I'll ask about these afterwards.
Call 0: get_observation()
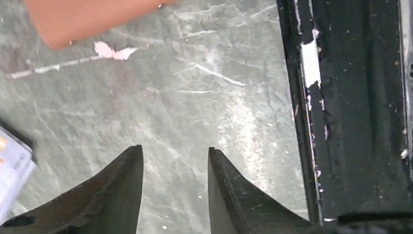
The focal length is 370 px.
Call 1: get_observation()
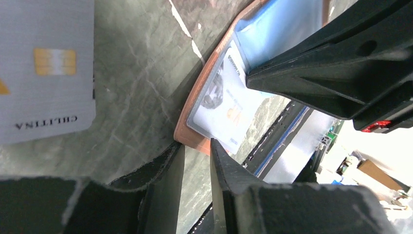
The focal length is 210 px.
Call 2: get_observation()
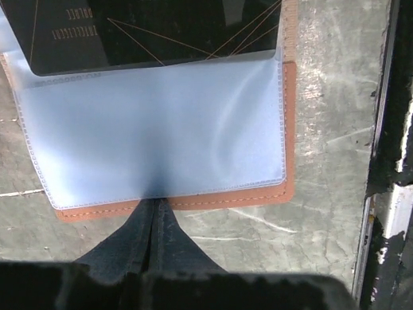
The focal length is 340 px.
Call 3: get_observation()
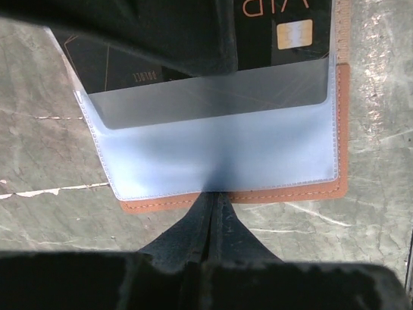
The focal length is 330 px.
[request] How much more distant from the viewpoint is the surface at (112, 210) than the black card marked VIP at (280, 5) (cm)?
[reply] 6.8 centimetres.
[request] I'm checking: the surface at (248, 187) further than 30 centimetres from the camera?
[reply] Nope.
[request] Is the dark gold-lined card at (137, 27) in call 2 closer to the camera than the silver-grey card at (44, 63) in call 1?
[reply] Nope.
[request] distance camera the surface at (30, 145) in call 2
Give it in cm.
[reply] 13.0 centimetres.
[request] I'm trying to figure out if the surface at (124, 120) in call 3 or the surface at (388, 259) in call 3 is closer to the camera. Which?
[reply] The surface at (124, 120) in call 3.
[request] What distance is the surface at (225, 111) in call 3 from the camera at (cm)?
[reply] 12.3 centimetres.
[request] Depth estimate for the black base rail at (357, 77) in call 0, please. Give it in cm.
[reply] 24.5 centimetres.
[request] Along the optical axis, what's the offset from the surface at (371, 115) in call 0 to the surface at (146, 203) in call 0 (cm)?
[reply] 5.3 centimetres.
